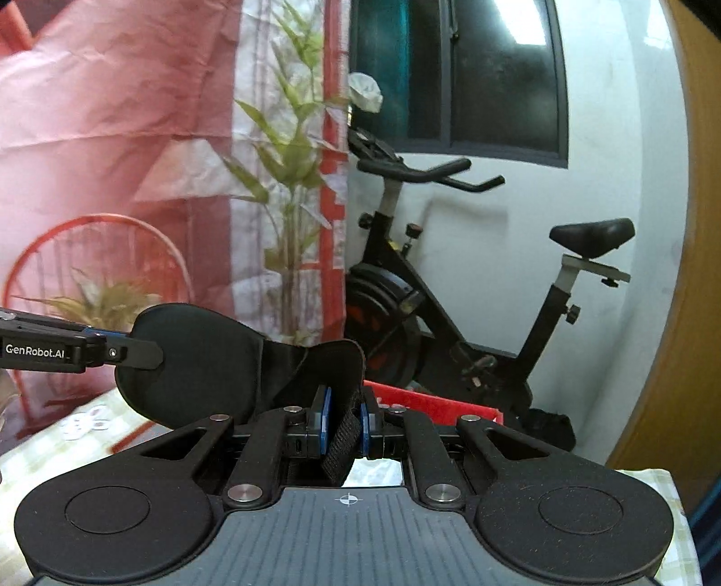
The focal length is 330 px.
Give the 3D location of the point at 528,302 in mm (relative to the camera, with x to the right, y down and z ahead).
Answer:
(650, -44, 1065)

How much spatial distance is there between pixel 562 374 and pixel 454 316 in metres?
0.48

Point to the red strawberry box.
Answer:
[433,399]

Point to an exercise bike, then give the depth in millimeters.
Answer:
(424, 290), 1025 millimeters

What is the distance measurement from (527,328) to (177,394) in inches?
46.17

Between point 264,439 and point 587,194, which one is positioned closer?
point 264,439

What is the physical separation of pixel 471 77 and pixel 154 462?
59.91 inches

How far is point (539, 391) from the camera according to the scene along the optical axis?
1114 millimetres

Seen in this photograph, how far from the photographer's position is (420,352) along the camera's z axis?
3.646ft

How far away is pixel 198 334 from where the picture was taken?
217 millimetres

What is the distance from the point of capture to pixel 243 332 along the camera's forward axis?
232 millimetres

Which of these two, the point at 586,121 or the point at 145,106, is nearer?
the point at 145,106

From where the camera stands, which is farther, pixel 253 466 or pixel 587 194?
pixel 587 194

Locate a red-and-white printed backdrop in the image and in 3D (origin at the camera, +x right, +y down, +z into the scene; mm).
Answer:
[113, 158], at (-409, -277, 444)

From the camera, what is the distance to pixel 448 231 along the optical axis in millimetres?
1190

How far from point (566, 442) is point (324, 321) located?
3.135 ft

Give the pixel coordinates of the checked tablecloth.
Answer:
(656, 482)

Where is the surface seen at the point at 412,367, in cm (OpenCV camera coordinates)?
(22.7, 17.6, 111.6)

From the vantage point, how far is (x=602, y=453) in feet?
2.05

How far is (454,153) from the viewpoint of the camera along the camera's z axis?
1171 millimetres

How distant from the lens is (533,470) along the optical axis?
0.06m

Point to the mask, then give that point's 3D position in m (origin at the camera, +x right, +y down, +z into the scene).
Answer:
(203, 361), at (-0.096, 0.031, 0.213)
